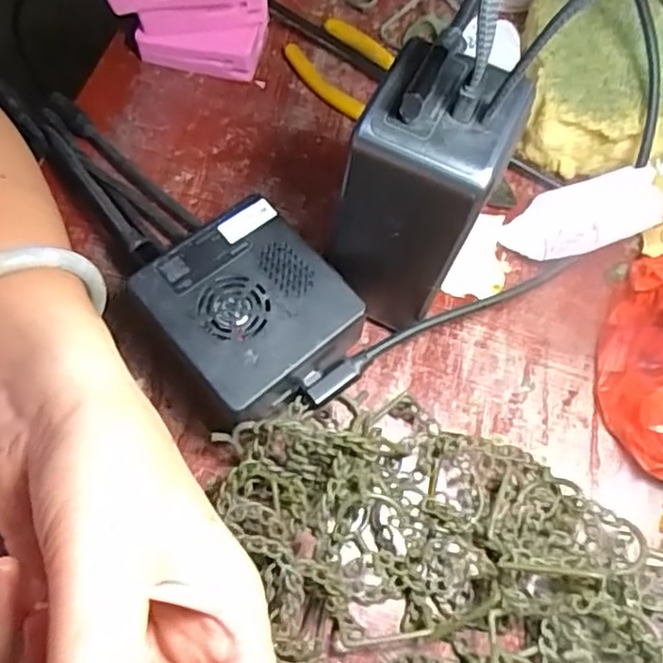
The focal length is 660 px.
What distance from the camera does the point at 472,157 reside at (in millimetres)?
214

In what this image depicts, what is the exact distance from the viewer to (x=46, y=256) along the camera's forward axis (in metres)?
0.25

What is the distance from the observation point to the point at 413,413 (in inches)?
12.22

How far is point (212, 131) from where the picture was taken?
36.8 cm

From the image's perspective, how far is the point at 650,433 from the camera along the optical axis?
0.953ft

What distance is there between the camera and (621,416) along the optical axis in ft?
1.02

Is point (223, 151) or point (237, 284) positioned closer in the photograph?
point (237, 284)

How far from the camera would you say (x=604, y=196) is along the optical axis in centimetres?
33.5

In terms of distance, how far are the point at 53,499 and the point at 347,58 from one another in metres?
0.31

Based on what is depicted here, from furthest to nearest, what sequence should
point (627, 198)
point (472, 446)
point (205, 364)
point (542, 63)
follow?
point (542, 63), point (627, 198), point (472, 446), point (205, 364)

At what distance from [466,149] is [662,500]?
0.642ft

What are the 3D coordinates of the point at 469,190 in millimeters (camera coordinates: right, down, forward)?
(44, -46, 214)

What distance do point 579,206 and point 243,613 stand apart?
0.838 feet

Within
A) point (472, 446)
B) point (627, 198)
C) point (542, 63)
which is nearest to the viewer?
point (472, 446)

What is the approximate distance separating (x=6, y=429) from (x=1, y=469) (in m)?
0.01

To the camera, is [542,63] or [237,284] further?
[542,63]

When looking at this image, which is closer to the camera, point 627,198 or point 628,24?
point 627,198

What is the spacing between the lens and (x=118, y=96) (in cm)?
37.1

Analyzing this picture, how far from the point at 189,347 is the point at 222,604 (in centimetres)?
10.5

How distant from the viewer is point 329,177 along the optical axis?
0.36 m

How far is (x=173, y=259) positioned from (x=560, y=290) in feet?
0.65

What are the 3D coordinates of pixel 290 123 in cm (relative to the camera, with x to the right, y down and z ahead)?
(-2.4, -12.0, 37.6)

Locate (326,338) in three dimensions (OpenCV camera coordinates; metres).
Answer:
(-0.002, 0.002, 0.275)
